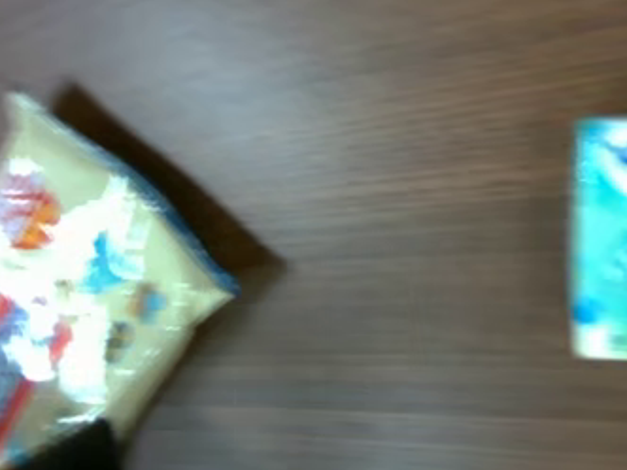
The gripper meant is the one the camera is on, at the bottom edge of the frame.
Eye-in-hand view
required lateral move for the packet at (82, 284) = Left
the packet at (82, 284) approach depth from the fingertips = 152 mm
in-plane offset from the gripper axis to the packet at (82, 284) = 137 mm left, 59 mm down
